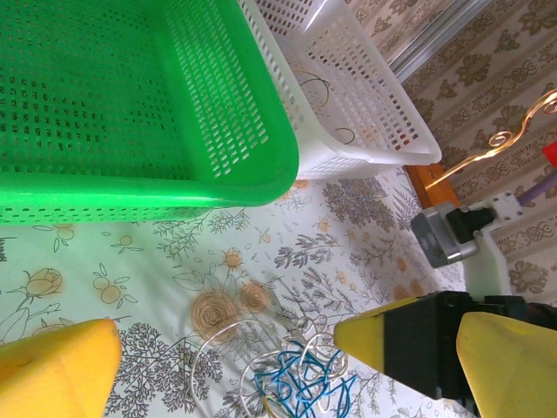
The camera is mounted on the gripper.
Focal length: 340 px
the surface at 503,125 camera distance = 68.3 cm
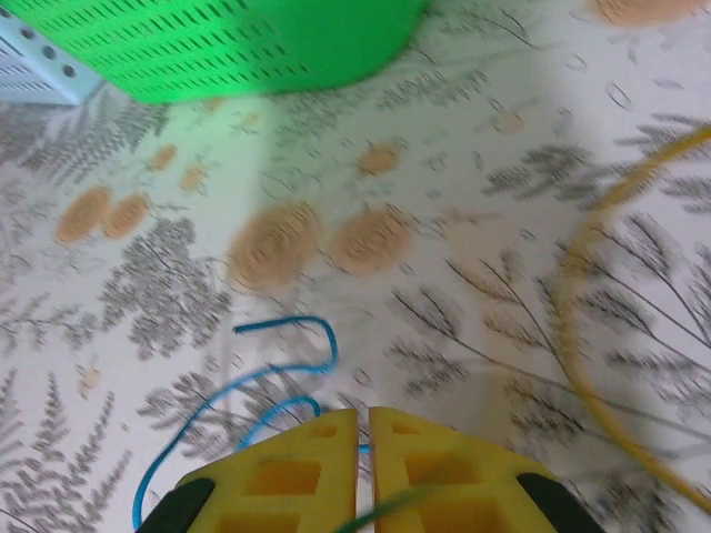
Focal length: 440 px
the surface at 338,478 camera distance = 6.4 cm
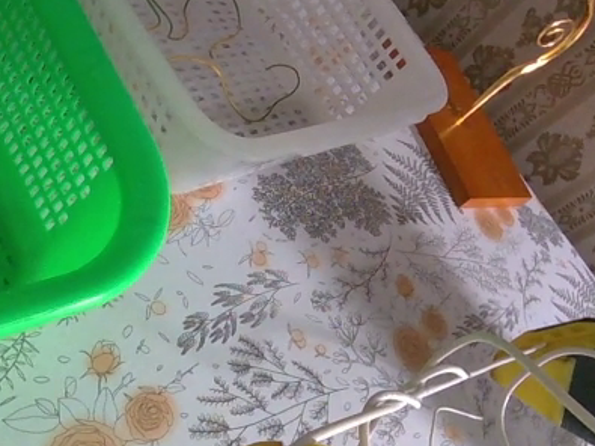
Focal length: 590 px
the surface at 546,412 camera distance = 29.0 cm
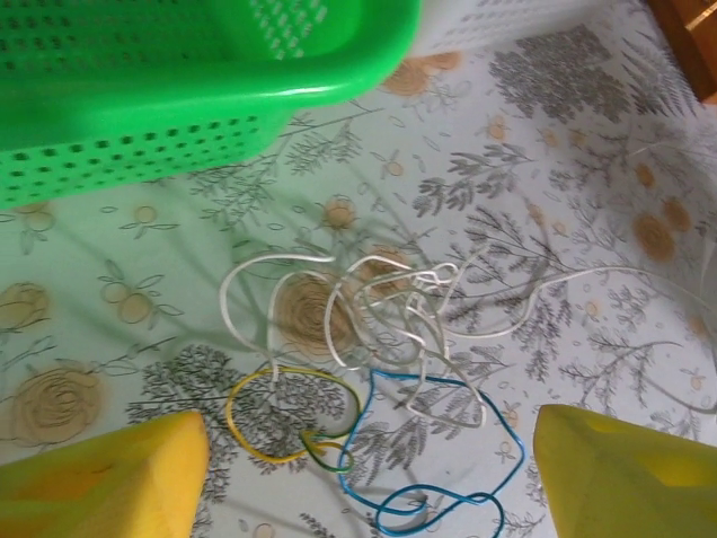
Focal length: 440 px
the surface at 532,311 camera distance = 25.0 cm
